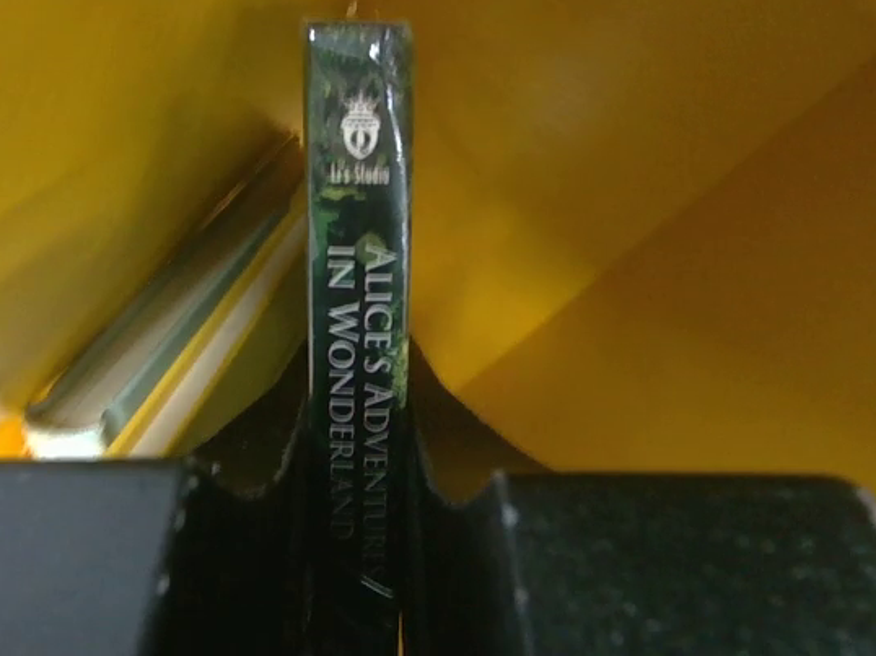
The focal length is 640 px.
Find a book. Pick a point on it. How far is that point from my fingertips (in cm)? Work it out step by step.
Where the fingertips would meet: at (362, 347), depth ≈ 14.9 cm
Book: at (357, 61), depth ≈ 8.2 cm
Forward = object depth - fingertip depth = 8.2 - 14.9 = -6.7 cm
Right of the fingertips ≈ 0.0 cm
Down from the fingertips ≈ -4.5 cm
Total distance = sqrt(forward^2 + right^2 + down^2) = sqrt((-6.7)^2 + 0.0^2 + (-4.5)^2) = 8.1 cm
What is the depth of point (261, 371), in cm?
15.1
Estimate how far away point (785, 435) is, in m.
0.159
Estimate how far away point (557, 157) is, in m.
0.264
